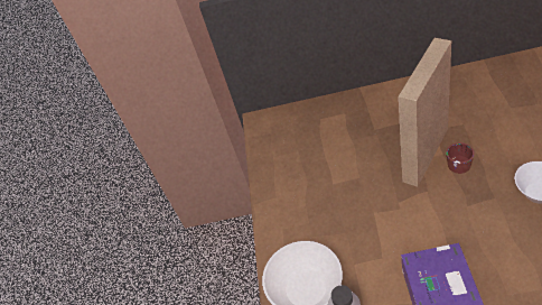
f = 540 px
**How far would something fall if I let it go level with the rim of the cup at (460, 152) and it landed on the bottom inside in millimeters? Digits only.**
30

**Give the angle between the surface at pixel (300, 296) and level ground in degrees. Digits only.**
0

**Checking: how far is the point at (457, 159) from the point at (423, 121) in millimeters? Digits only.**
155

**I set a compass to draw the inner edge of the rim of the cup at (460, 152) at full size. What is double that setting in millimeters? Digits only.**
43

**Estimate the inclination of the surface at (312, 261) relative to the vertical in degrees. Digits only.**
42

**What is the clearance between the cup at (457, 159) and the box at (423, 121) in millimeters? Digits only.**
25

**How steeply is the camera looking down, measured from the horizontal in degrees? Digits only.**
47

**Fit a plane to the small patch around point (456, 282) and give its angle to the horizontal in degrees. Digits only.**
0

